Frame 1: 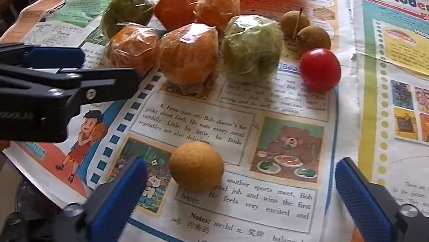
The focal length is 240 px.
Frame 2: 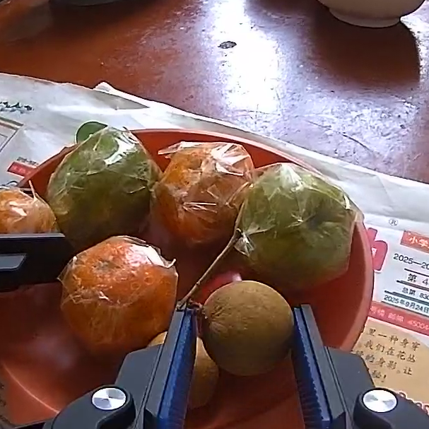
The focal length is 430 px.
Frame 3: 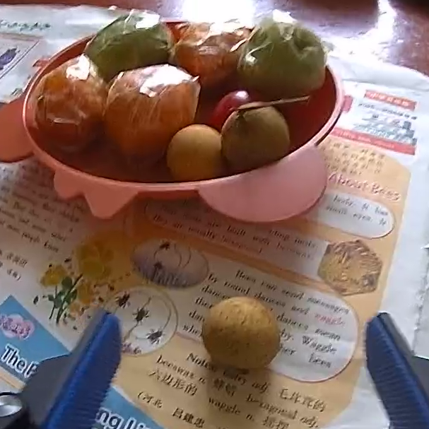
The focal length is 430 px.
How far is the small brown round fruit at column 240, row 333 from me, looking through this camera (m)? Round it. approx. 0.12 metres
